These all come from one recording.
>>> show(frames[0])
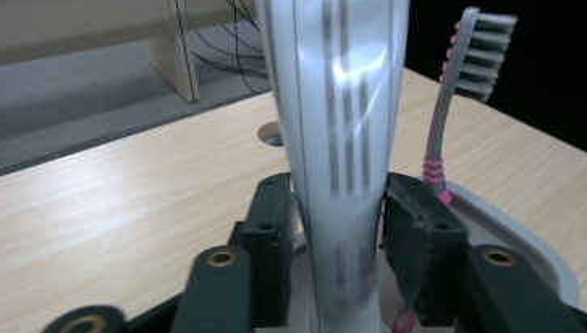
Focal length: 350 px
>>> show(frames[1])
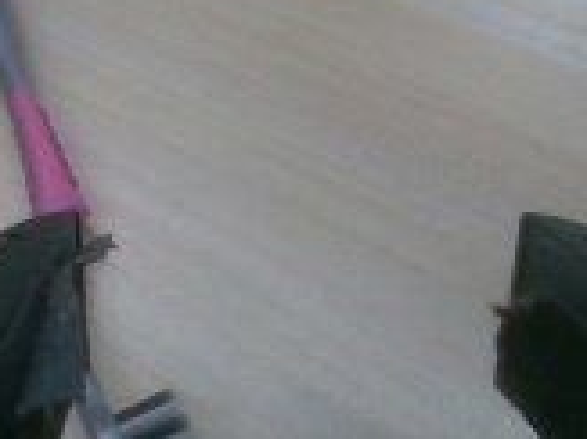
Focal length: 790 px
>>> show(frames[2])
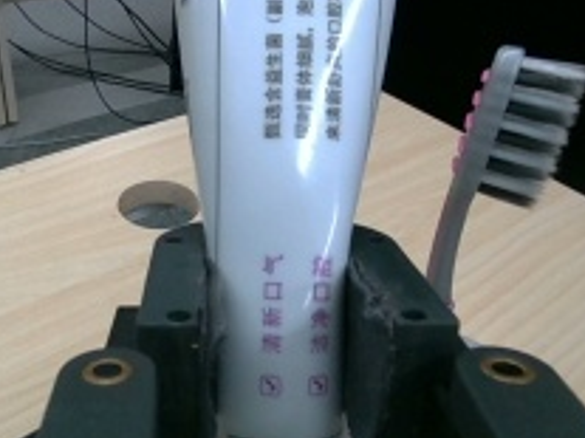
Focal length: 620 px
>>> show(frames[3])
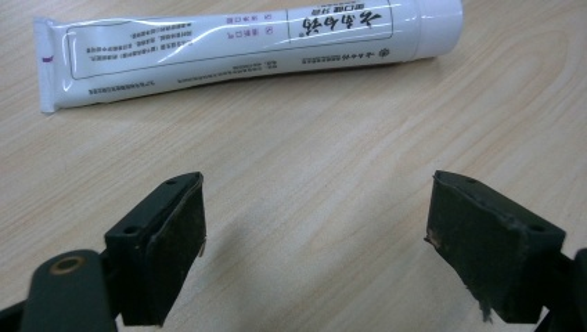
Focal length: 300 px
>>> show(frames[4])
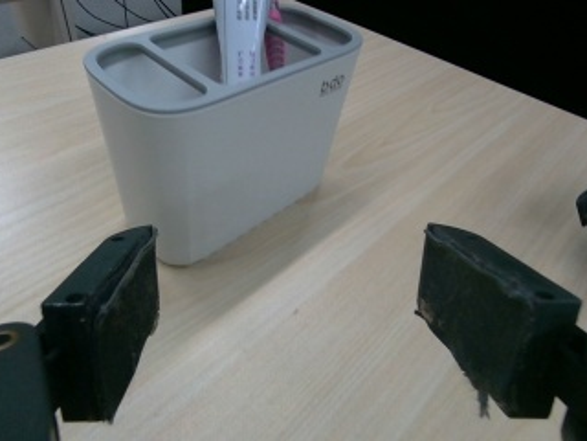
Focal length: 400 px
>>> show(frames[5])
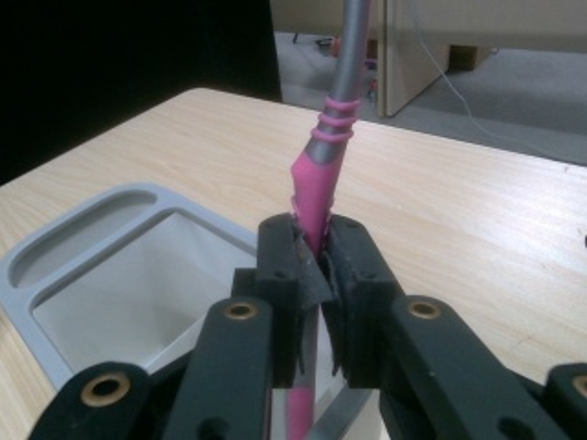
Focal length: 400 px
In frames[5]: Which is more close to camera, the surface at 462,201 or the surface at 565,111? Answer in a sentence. Checking the surface at 462,201 against the surface at 565,111, the one with less depth is the surface at 462,201.
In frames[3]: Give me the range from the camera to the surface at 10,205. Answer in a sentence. From where the picture was taken, the surface at 10,205 is about 12.3 cm away.
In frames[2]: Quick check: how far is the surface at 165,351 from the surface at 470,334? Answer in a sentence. From the surface at 165,351 to the surface at 470,334 it is 27.2 cm.
